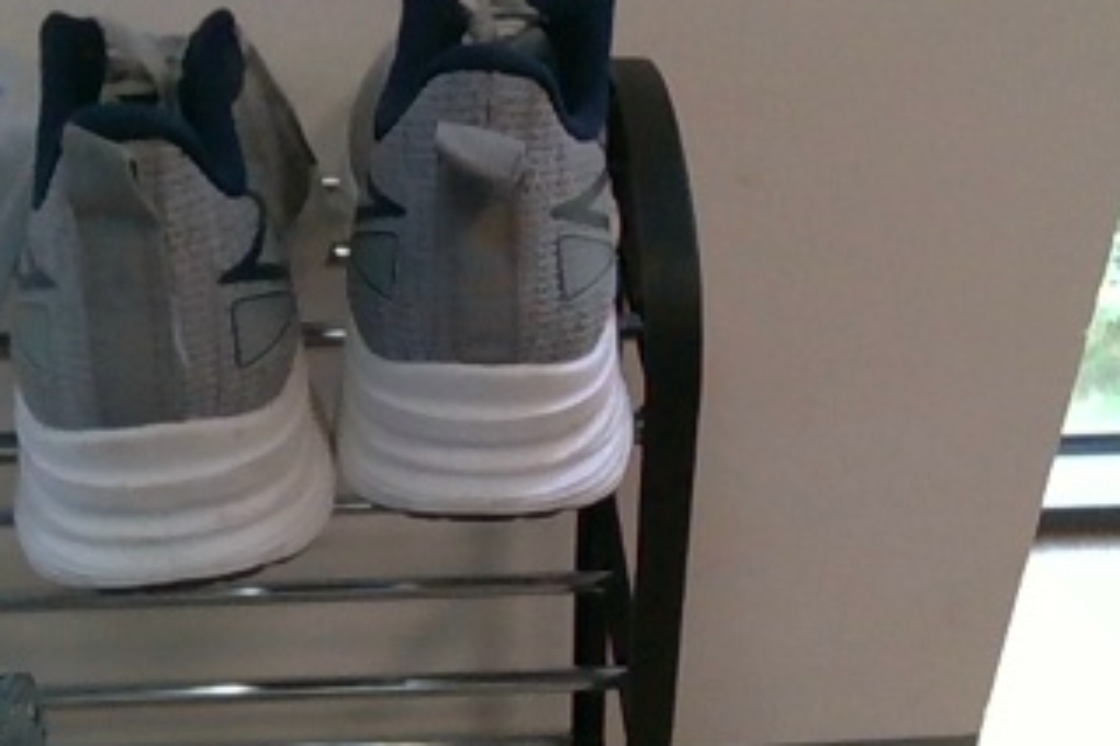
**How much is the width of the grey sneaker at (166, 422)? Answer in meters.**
Maybe 0.069 meters.

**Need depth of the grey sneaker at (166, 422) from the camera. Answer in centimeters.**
Its depth is about 34.3 centimeters.

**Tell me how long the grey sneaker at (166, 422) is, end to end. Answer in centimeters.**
That's around 14.1 centimeters.

